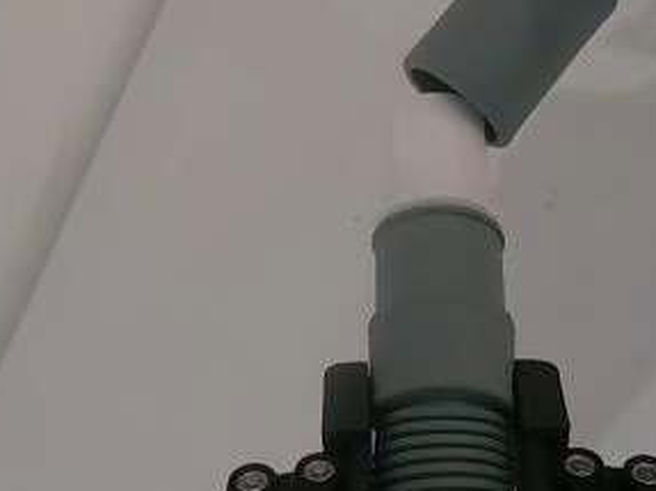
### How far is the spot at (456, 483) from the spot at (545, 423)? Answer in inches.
About 0.7 in

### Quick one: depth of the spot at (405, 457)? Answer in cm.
About 13.2 cm

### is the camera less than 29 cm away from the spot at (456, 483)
Yes

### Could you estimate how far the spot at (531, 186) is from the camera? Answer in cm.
About 26.9 cm

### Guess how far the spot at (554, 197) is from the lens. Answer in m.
About 0.264 m

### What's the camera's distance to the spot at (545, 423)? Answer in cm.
About 13.3 cm

